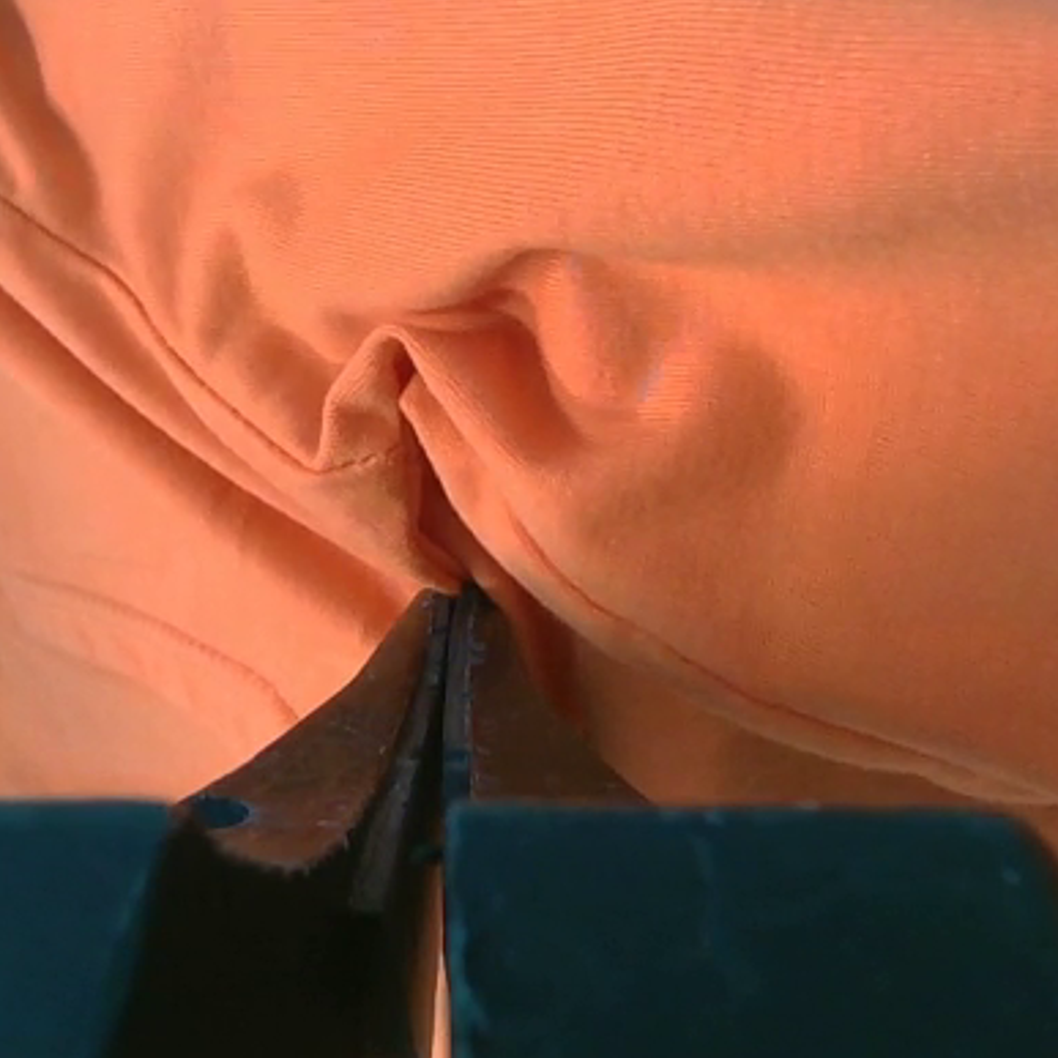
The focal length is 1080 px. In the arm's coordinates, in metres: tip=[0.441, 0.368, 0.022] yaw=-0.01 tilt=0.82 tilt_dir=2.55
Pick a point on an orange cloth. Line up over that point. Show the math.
Orange cloth: at (816, 296)
Spot straight below the gripper: (456, 617)
Error right in the picture ≈ 0.047 m
Error up in the picture ≈ 0.055 m
Picture right, in the arm's axes = (cos(yaw), sin(yaw)) = (cos(-0.01), sin(-0.01)) = (1.000, -0.010)
Picture up, in the arm's axes = (-sin(yaw), cos(yaw)) = (0.010, 1.000)
Move = error right × picture right + error up × picture up = 0.047 × (1.000, -0.010) + 0.055 × (0.010, 1.000) = (0.048, 0.055) m
New position = tip + move = (0.441, 0.368) + (0.048, 0.055) = (0.489, 0.423) m
Length of the move = √(0.048² + 0.055²) = 0.073 m
Already lined up (within 0.02 m)? 0.073 ≥ 0.02, so no
